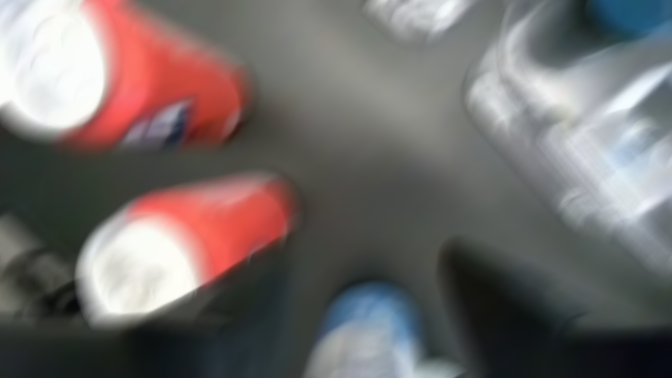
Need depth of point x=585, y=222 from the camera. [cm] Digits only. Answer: 22.5
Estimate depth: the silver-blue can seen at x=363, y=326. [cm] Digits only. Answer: 19.6
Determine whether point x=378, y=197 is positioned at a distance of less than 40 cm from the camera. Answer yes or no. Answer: yes
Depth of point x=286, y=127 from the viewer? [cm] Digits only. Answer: 24.5
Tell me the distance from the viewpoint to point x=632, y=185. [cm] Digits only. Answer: 21.8
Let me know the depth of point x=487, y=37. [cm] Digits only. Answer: 21.7
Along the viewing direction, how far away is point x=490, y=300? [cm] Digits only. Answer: 7.9
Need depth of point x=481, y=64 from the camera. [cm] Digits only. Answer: 22.0
